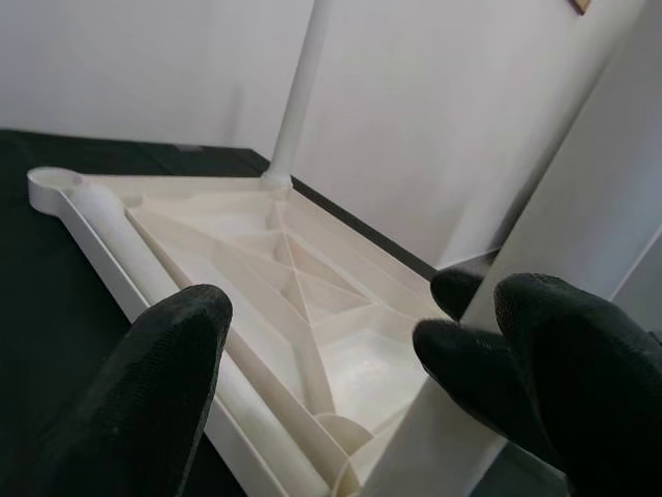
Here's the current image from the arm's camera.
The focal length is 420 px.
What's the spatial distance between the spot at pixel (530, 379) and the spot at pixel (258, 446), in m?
About 0.196 m.

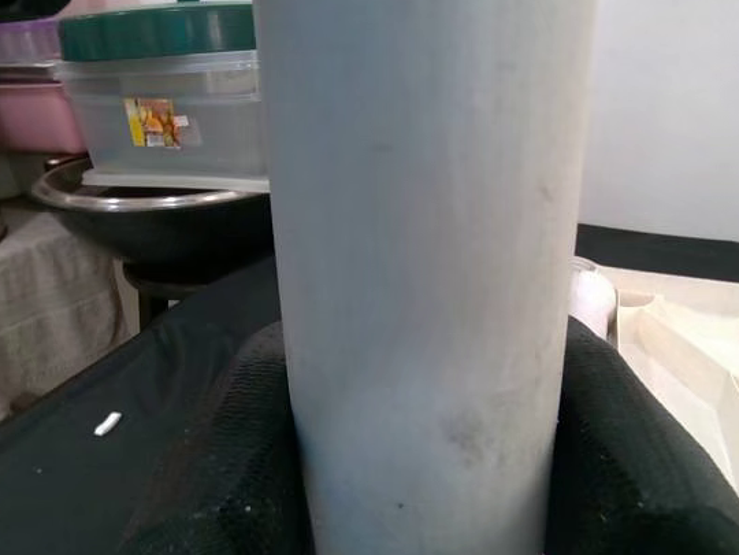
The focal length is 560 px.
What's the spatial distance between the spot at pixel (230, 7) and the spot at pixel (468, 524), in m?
About 0.574 m.

